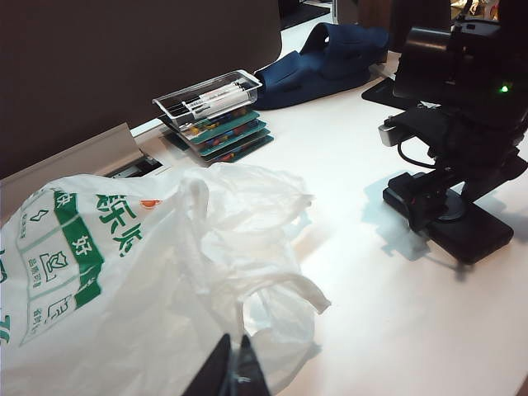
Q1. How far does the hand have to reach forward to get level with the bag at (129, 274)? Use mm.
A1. 147 mm along the approach axis.

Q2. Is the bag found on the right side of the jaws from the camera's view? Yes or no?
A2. No

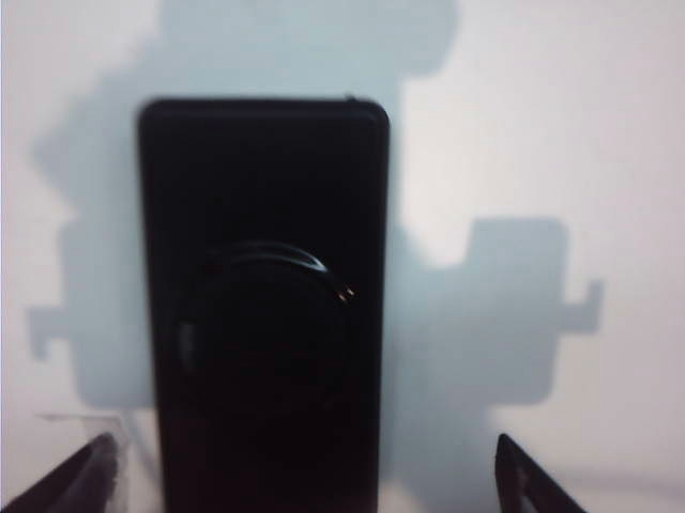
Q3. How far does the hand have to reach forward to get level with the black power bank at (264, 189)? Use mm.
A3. 61 mm along the approach axis.

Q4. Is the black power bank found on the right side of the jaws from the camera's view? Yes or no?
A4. No

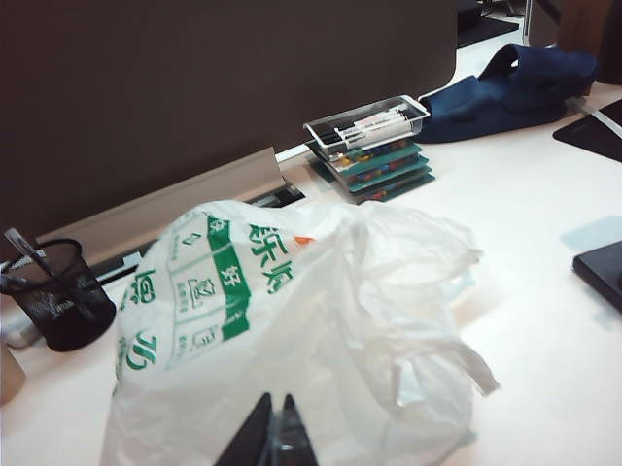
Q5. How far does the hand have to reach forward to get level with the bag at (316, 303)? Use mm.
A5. 188 mm along the approach axis.

